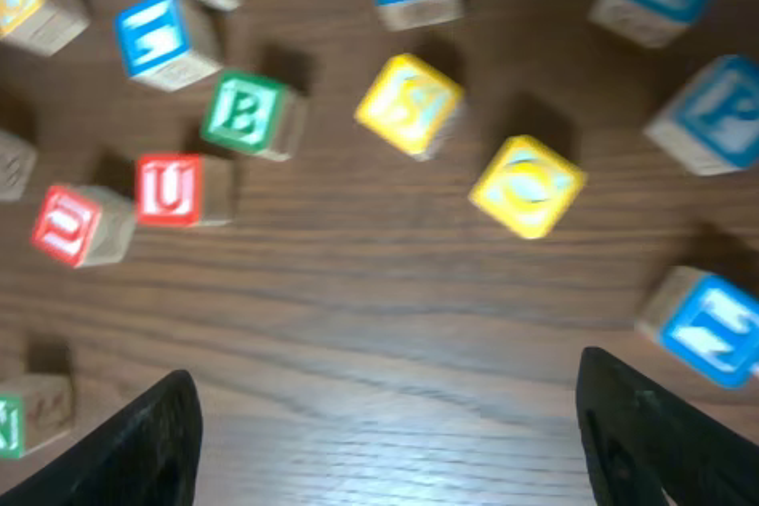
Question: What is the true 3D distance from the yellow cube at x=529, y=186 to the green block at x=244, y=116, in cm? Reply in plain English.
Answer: Straight-line distance, the yellow cube at x=529, y=186 to the green block at x=244, y=116: 11.9 centimeters.

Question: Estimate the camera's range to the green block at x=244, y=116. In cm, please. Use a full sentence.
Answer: In camera coordinates, the green block at x=244, y=116 has a depth of 21.8 centimeters.

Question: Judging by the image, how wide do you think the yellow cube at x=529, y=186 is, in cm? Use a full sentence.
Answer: The physical width of the yellow cube at x=529, y=186 comes out to 3.2 centimeters.

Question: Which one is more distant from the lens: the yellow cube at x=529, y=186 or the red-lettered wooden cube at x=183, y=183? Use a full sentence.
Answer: Of the yellow cube at x=529, y=186 and the red-lettered wooden cube at x=183, y=183, the more remote from the camera is the red-lettered wooden cube.

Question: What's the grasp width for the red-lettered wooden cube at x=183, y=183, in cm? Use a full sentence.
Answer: A grasp on the red-lettered wooden cube at x=183, y=183 requires a jaw opening of about 4.2 centimeters.

